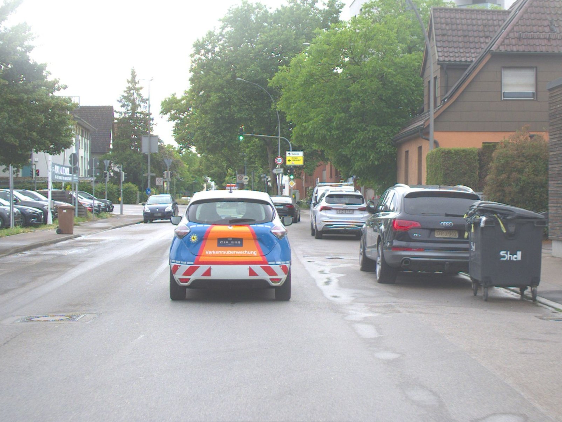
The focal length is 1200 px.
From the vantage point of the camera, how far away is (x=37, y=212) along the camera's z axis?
5305cm

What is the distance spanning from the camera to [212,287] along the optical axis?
627 inches

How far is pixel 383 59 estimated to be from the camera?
164ft

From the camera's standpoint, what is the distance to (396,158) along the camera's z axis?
51.2 metres

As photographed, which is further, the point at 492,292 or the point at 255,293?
the point at 492,292

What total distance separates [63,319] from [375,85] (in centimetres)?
3603

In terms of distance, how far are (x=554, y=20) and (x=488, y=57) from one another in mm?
2961

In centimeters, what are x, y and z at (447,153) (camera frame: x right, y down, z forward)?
(536, -184, 3874)

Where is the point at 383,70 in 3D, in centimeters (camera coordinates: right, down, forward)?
(424, -574, 4973)

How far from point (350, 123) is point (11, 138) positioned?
22.1 m

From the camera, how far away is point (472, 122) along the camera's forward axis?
139 ft

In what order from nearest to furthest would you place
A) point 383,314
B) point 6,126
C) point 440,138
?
point 383,314, point 6,126, point 440,138

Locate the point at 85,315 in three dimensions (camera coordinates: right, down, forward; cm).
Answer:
(-256, 135, 1568)

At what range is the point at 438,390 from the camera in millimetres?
9739

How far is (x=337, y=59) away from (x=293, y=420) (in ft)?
143

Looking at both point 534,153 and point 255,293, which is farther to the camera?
point 534,153

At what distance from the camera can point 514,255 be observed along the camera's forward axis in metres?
17.7

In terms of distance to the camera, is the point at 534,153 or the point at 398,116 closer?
the point at 534,153

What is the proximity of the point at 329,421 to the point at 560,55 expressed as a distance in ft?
118

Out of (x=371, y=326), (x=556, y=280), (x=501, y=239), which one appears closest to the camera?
(x=371, y=326)

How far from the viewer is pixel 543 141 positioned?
3606 cm

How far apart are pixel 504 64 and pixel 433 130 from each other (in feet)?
11.2

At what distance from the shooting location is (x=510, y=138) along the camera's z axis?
139ft
